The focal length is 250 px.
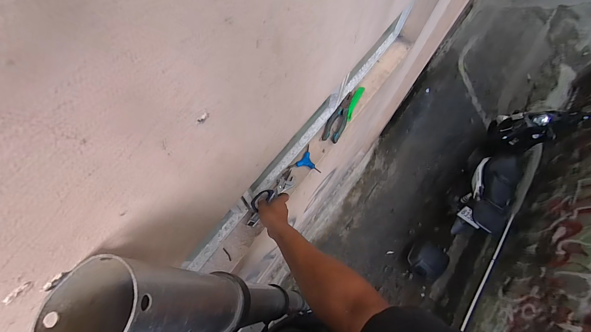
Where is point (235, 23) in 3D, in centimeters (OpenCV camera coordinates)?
(-3.6, -8.6, 15.1)

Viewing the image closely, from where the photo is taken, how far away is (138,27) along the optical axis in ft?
0.36

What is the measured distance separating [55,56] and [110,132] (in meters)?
0.04

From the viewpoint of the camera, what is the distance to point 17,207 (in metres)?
0.11

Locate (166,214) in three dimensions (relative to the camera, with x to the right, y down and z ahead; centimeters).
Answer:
(-11.2, 4.2, 21.8)

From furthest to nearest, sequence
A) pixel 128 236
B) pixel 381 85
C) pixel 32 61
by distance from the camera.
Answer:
pixel 381 85 → pixel 128 236 → pixel 32 61

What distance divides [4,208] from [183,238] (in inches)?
7.25

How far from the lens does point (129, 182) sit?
0.16 metres

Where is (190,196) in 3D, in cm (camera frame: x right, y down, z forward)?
(-9.7, 2.8, 23.3)

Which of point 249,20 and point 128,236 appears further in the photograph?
point 128,236

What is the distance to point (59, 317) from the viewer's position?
0.16 metres

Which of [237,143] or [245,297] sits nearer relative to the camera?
[237,143]

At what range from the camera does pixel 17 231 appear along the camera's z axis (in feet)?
0.39

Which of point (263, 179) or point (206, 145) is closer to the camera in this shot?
point (206, 145)

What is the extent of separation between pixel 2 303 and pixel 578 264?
115.66 inches

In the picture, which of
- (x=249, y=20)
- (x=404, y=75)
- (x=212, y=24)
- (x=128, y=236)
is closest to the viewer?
(x=212, y=24)

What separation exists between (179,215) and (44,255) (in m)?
0.10

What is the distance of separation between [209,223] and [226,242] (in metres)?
0.41

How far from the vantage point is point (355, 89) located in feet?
2.98

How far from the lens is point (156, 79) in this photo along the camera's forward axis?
13.2 centimetres

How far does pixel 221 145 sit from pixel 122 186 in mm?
86

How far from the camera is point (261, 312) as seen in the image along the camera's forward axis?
525 millimetres

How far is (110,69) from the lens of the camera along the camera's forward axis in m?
0.11
